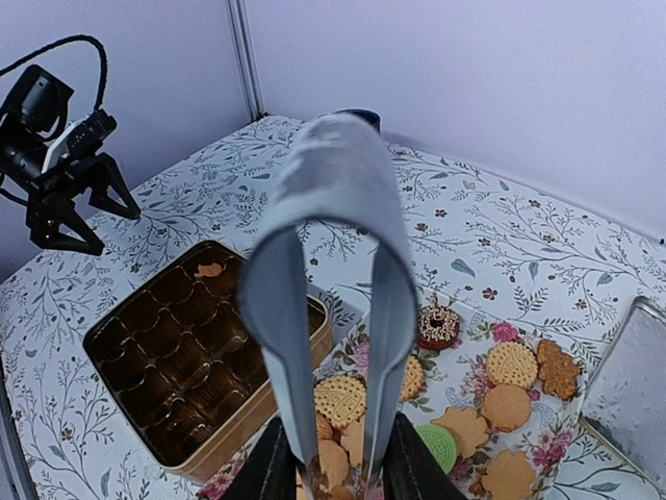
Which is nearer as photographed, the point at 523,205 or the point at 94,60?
the point at 523,205

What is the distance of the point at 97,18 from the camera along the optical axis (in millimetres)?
452

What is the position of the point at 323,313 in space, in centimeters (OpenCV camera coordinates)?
(-0.9, 5.3, 28.5)

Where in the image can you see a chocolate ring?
[439, 326]

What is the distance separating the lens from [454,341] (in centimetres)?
29.6

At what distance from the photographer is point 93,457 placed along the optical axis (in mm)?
236

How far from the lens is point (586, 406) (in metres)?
0.231

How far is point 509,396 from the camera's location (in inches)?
9.51

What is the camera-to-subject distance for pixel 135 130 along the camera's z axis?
62.0 centimetres

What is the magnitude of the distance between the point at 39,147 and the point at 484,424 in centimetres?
51.0

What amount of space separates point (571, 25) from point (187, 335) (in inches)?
22.09

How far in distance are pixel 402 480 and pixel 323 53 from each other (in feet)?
2.274

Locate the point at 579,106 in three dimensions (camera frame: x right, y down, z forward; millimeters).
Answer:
(334, -192, 379)

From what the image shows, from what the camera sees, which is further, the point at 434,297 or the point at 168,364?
the point at 434,297

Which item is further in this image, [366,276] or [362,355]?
[366,276]

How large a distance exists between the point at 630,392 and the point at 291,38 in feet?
2.553

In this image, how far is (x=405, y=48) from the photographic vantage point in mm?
504

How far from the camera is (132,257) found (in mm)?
446
